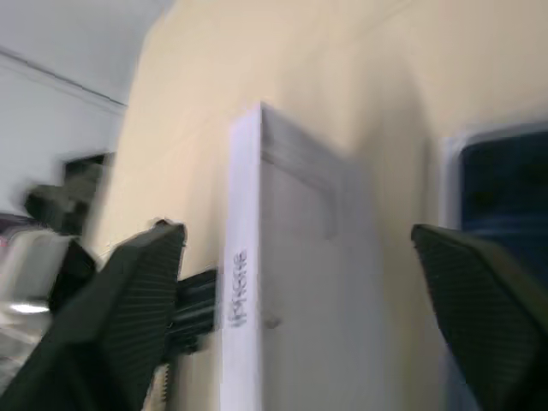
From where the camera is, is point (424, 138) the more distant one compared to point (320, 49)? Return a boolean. False
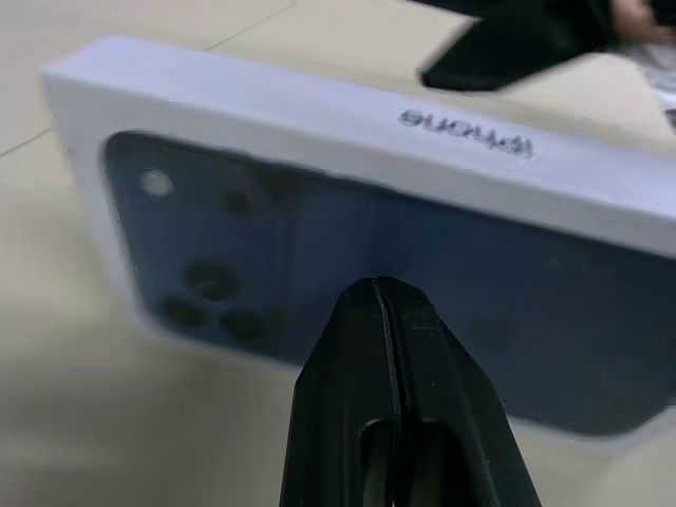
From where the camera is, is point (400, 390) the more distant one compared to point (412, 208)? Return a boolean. False
